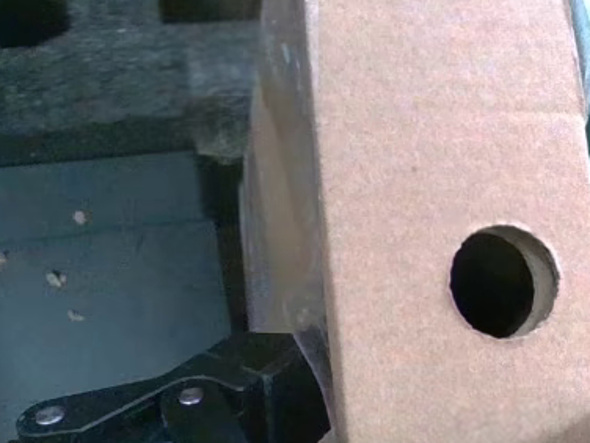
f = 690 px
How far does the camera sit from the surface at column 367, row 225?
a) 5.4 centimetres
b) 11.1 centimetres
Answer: b
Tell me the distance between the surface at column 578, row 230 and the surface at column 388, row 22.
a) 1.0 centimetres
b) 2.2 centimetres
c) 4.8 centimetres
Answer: c
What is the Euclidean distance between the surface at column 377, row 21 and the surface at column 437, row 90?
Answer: 1.5 centimetres.
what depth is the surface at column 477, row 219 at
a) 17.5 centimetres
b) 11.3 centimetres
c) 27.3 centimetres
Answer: b
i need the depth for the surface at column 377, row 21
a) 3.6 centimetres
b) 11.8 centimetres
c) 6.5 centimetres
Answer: b
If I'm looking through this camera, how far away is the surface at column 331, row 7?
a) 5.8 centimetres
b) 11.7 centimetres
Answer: b
